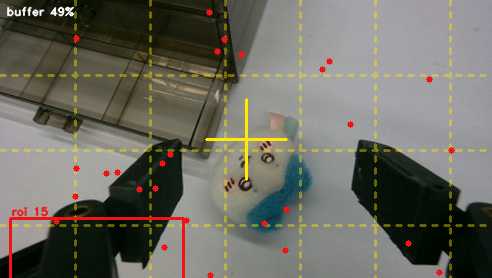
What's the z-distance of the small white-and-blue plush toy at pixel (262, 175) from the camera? roughly 14 centimeters
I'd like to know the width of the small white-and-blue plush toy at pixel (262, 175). roughly 5 centimeters
